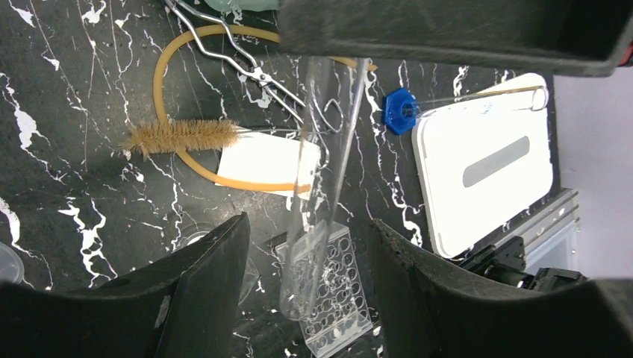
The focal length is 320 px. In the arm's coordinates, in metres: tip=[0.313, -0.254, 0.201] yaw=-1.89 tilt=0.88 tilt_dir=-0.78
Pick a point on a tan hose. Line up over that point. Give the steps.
Tan hose: at (214, 29)
Where the gripper would land: (217, 182)
Offset right in the image ≈ 0.001 m
Offset up in the image ≈ 0.138 m
Image right, in the arm's axes = (cos(yaw), sin(yaw)) = (cos(-1.89), sin(-1.89)) = (-0.314, -0.949)
Image up, in the arm's axes = (-sin(yaw), cos(yaw)) = (0.949, -0.314)
Move = offset right · image right + offset up · image up = 0.001 · (-0.314, -0.949) + 0.138 · (0.949, -0.314) = (0.131, -0.044) m
Target = tip + move = (0.313, -0.254) + (0.131, -0.044) = (0.444, -0.298) m
Distance to move = √(0.131² + (-0.044)²) = 0.138 m
Lined up to begin with (within 0.02 m)? 0.138 ≥ 0.02, so no
